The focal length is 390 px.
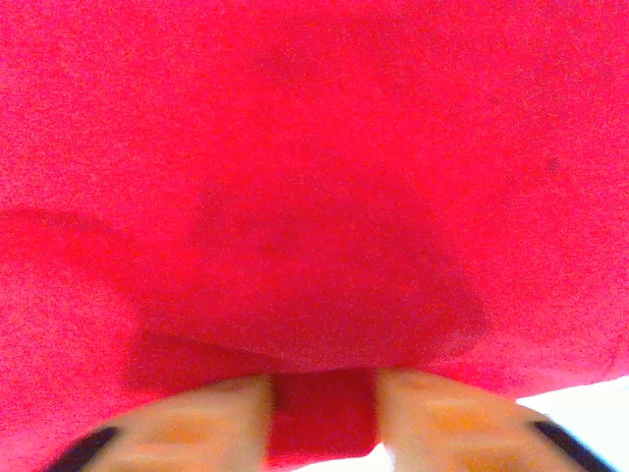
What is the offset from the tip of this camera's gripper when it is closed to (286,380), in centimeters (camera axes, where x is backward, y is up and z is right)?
(0.0, 0.0, -0.9)

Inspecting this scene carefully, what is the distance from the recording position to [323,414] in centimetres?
9.8

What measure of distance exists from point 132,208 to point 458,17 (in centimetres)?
7.7

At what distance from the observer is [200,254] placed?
84mm

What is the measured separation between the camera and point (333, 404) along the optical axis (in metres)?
0.10

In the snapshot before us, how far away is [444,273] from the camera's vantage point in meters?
0.09

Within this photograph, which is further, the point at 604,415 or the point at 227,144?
the point at 604,415

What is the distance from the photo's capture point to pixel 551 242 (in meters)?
0.10

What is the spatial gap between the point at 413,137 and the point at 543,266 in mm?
48

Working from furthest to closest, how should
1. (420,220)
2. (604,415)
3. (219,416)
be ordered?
(604,415) → (420,220) → (219,416)

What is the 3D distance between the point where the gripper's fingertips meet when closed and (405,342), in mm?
23

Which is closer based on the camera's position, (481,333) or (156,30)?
(156,30)

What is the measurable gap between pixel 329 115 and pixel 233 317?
1.95 inches

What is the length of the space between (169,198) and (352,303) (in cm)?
4.7

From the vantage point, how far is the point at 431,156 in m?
0.09

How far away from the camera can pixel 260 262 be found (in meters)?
0.09

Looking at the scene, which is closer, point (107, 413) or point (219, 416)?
point (219, 416)

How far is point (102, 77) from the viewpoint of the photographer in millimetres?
73

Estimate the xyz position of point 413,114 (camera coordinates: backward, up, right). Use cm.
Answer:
(-8.2, 2.6, 2.1)

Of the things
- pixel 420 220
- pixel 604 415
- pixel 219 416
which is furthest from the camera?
pixel 604 415

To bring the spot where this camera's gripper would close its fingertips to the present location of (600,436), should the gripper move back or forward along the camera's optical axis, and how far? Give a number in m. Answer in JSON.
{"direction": "forward", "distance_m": 0.023}

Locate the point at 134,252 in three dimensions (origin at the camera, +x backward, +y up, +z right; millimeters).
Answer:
(-82, -4, -39)

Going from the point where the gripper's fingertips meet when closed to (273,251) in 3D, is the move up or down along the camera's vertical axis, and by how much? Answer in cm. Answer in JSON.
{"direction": "up", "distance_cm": 3.2}

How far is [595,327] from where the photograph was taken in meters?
0.10

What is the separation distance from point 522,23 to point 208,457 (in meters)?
0.10

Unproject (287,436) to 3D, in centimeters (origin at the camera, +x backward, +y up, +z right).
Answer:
(-9.7, -5.1, -0.8)

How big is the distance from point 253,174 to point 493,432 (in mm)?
65
